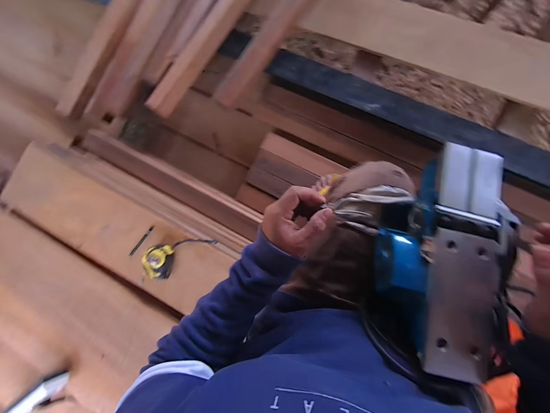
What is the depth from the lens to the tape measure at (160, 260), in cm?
61.8
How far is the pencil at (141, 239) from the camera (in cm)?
65.3
